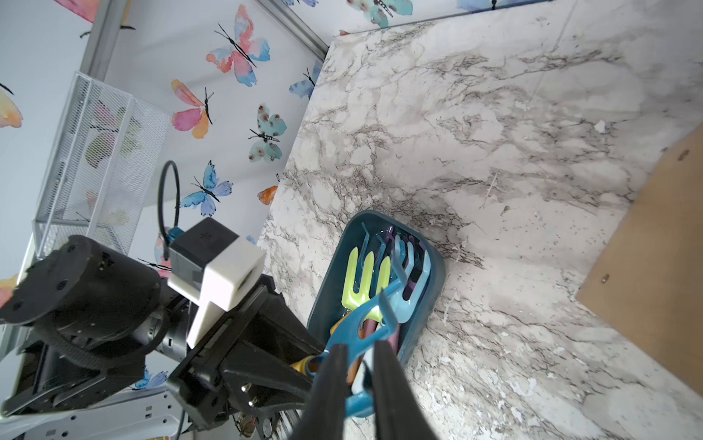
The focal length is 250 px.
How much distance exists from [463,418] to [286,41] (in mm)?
806

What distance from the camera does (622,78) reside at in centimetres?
25.7

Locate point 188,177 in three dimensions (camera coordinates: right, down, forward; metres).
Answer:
(-0.413, -0.096, 0.616)

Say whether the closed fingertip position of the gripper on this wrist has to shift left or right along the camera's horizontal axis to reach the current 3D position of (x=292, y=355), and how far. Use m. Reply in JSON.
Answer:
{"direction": "left", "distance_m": 0.046}

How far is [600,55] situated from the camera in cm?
27.3

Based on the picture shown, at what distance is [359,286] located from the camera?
1.223 feet

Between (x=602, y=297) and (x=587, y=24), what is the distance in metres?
0.289

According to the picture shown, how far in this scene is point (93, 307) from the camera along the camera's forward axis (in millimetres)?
149

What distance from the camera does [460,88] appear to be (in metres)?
0.378

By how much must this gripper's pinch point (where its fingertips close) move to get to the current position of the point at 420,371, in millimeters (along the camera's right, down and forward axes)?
(92, 145, 242)

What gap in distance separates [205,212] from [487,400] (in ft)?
2.318

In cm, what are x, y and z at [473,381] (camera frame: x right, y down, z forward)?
(14.4, 18.2, 29.5)

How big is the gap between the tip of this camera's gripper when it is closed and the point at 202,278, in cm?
9.0

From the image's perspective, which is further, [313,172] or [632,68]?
[313,172]

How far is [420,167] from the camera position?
1.299 ft

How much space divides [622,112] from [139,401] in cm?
73.8

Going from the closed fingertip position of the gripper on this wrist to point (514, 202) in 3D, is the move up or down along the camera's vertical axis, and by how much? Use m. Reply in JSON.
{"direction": "up", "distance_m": 0.069}

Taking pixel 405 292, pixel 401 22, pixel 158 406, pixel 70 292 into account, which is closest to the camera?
pixel 70 292

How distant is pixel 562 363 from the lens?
247 millimetres

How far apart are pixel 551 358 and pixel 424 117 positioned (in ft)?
1.118

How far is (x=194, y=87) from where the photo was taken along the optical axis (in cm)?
56.6

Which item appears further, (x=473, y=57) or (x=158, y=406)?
(x=158, y=406)

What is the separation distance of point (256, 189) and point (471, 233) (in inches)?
23.99

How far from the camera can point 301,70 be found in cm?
69.8

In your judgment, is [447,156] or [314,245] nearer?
[447,156]

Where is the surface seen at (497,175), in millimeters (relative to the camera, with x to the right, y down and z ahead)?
(187, -51, 320)

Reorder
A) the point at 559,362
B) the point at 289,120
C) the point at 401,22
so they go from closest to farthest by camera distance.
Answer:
the point at 559,362 < the point at 401,22 < the point at 289,120
